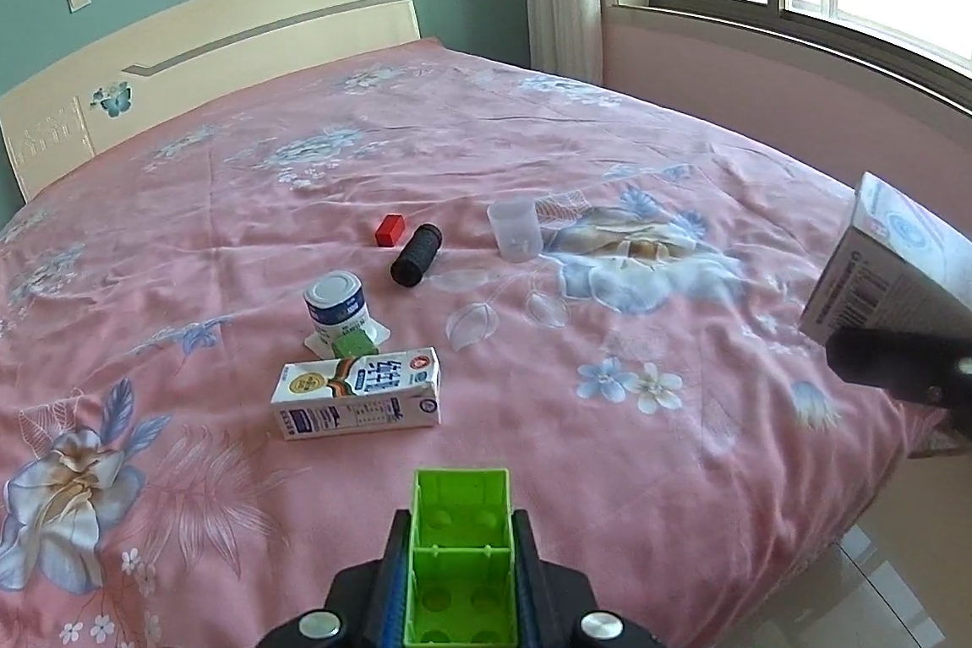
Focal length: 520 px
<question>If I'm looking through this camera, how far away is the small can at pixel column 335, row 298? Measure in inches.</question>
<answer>16.2 in</answer>
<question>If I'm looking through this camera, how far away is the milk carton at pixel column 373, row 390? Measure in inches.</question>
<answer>14.1 in</answer>
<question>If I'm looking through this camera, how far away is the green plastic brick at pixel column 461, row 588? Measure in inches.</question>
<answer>4.1 in</answer>
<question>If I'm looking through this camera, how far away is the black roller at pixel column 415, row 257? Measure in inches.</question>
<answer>19.5 in</answer>
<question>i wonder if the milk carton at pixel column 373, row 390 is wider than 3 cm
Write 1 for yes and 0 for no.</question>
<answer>1</answer>
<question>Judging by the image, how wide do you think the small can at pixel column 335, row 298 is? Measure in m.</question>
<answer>0.050 m</answer>
